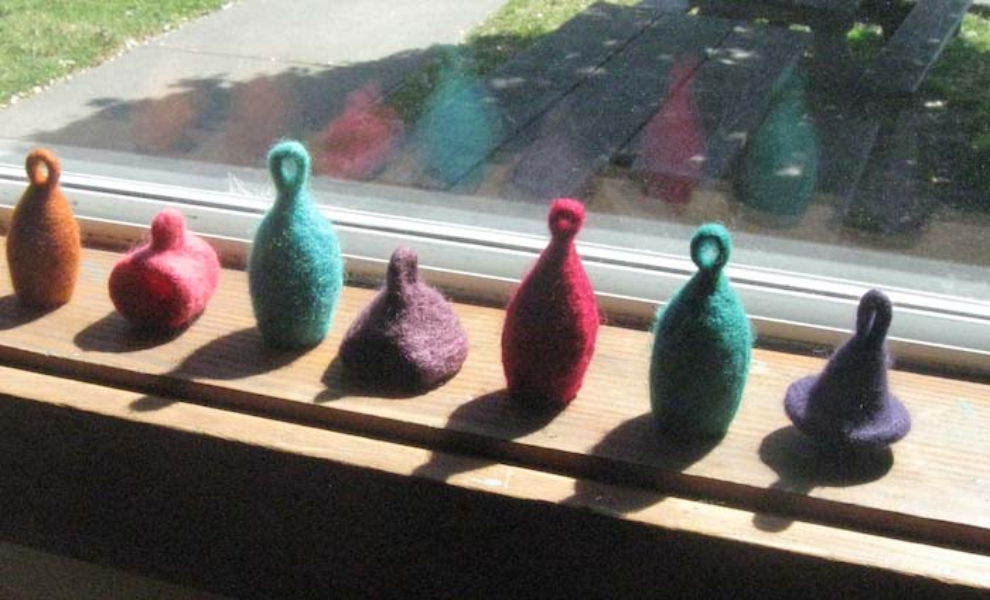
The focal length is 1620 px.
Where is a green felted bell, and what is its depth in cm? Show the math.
Pixel: (700, 345)
Edges: (689, 439), (714, 224)
Apparent span = sqrt((714 - 689)**2 + (439 - 224)**2) = 216 px
True span ~ 8.9 cm
Depth = focal length * true span / apparent span = 1620 * 8.9 / 216 = 66.8 cm
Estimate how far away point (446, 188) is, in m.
0.889
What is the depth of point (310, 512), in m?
0.713
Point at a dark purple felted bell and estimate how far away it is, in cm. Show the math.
Pixel: (853, 388)
Edges: (835, 447), (883, 293)
Apparent span = sqrt((883 - 835)**2 + (447 - 293)**2) = 161 px
True span ~ 6.6 cm
Depth = focal length * true span / apparent span = 1620 * 6.6 / 161 = 66.4 cm
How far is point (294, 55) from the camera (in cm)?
96.6
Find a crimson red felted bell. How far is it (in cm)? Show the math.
Pixel: (552, 319)
Edges: (539, 402), (570, 200)
Apparent span = sqrt((570 - 539)**2 + (402 - 200)**2) = 204 px
True span ~ 8.7 cm
Depth = focal length * true span / apparent span = 1620 * 8.7 / 204 = 69.1 cm
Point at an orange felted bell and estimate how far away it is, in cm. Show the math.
Pixel: (43, 238)
Edges: (43, 149), (44, 307)
Apparent span = sqrt((44 - 43)**2 + (307 - 149)**2) = 158 px
True span ~ 7.6 cm
Depth = focal length * true span / apparent span = 1620 * 7.6 / 158 = 77.9 cm
